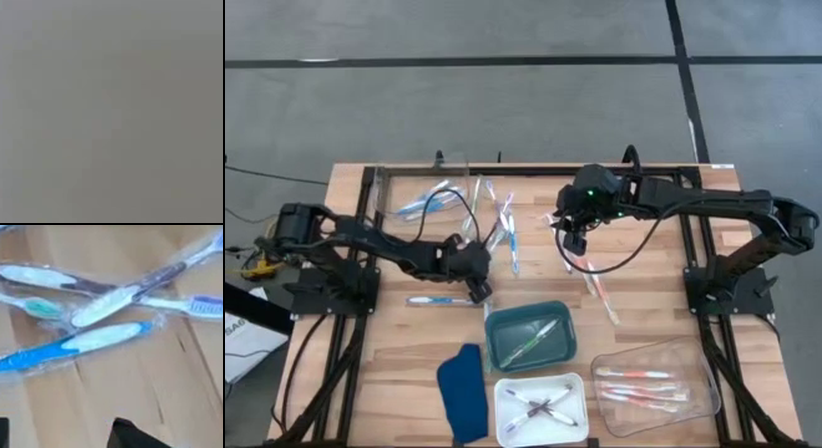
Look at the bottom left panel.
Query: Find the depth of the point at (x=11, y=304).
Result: 0.328 m
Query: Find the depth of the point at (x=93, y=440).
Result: 0.294 m
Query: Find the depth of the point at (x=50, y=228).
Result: 0.367 m
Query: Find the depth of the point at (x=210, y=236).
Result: 0.392 m
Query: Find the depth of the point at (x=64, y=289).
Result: 0.341 m
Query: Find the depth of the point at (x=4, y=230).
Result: 0.358 m
